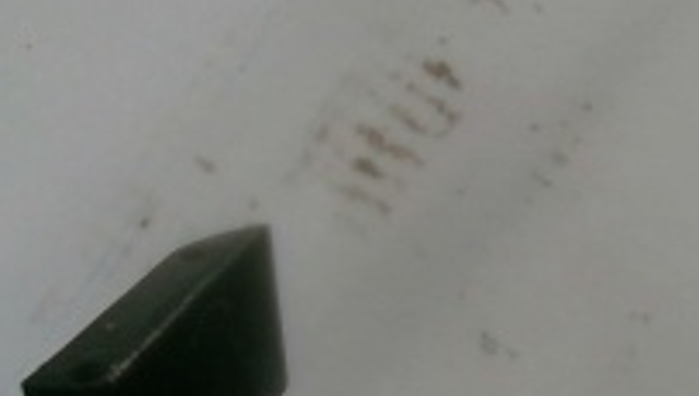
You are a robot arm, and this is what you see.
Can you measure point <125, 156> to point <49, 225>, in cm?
Estimated: 3.9 cm.

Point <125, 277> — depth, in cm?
I'd estimate 30.3 cm.

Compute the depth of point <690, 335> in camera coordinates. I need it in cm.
I'd say 26.4 cm.

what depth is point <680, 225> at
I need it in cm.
Somewhere near 26.6 cm.

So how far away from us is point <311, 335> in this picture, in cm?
About 29.0 cm.

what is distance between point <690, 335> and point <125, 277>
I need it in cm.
Looks like 21.6 cm.

